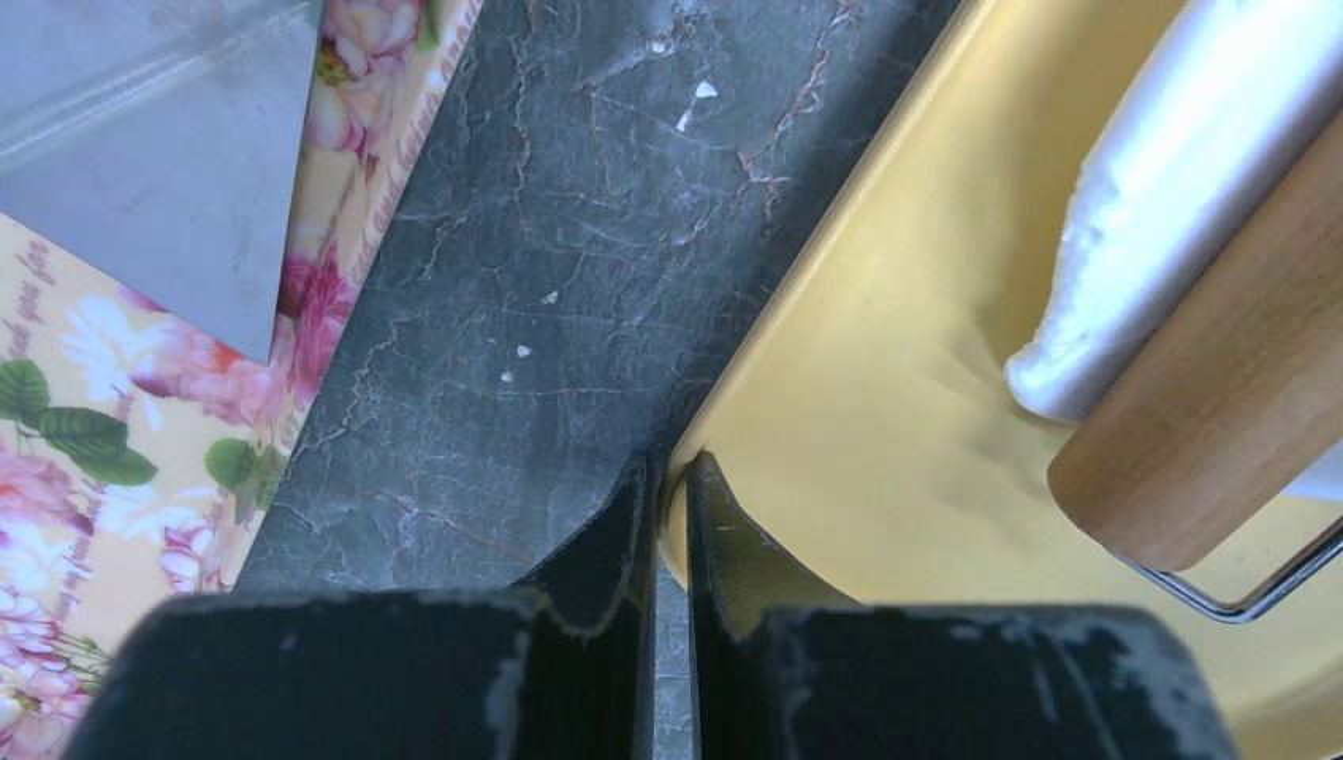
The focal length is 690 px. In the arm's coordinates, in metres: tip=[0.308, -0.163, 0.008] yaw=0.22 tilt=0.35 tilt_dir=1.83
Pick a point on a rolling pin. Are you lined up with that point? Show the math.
Rolling pin: pixel (1215, 420)
Where the gripper would land: (673, 459)
Offset right in the image ≈ 0.084 m
Offset up in the image ≈ 0.033 m
Image right, in the arm's axes = (cos(yaw), sin(yaw)) = (cos(0.22), sin(0.22)) = (0.976, 0.218)
Image up, in the arm's axes = (-sin(yaw), cos(yaw)) = (-0.218, 0.976)
Move = offset right * image right + offset up * image up = 0.084 * (0.976, 0.218) + 0.033 * (-0.218, 0.976) = (0.075, 0.051) m
Goal = tip + move = (0.308, -0.163) + (0.075, 0.051) = (0.383, -0.112) m
Length of the move = sqrt(0.075^2 + 0.051^2) = 0.091 m
Lined up (within 0.02 m)? 0.091 >= 0.02, so no
